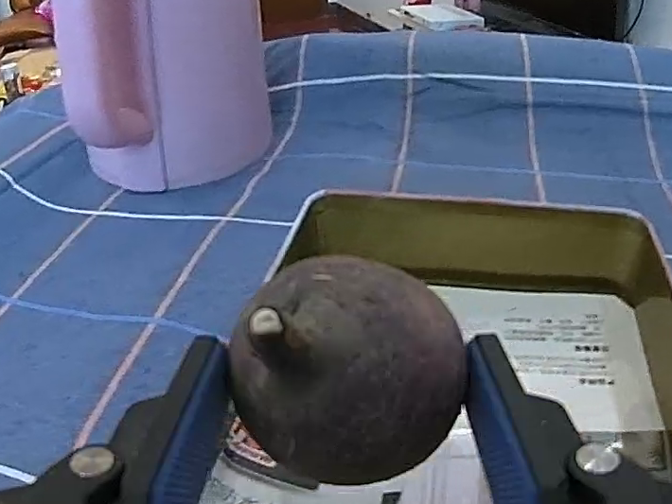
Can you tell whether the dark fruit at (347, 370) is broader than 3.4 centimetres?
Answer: yep
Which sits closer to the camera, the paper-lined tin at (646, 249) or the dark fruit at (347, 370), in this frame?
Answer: the dark fruit
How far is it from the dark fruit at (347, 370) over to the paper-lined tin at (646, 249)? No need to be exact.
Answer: 17 centimetres
